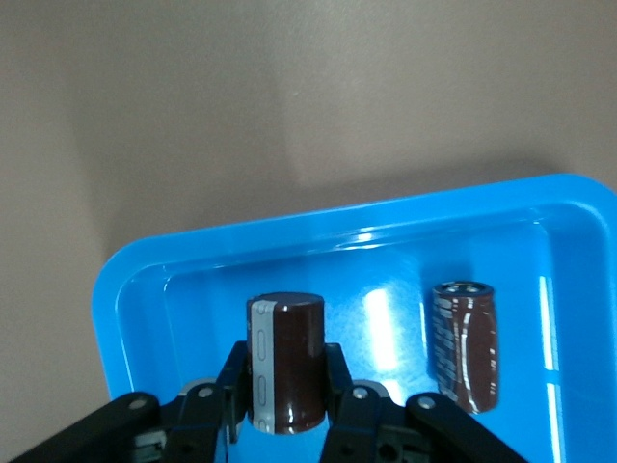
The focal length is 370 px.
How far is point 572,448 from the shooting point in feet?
0.704

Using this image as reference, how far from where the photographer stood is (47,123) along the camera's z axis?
0.649 feet

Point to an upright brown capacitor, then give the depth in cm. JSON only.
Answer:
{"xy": [285, 362], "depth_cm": 12.9}

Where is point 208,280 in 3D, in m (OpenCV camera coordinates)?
(-0.056, 0.024, 0.205)

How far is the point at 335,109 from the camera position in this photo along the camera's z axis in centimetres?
19.8

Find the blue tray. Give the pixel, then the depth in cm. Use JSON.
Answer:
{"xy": [135, 290], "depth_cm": 18.2}

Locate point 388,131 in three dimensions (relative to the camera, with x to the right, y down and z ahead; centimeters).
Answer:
(4.1, -5.5, 19.9)

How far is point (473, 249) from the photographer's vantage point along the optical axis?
204 mm

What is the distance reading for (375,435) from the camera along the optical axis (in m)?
0.097

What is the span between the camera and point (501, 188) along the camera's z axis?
0.171 m

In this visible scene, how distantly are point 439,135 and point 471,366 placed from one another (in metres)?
0.120

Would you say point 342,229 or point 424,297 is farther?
point 424,297

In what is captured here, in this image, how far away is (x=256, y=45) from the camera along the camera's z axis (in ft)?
0.636

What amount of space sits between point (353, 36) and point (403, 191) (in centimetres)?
8.5

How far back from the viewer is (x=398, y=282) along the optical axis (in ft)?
0.676

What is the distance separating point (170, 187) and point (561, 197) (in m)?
0.195

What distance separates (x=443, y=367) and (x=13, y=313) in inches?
9.48

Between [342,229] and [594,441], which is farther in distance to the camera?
[594,441]

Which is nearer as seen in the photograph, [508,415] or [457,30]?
[457,30]
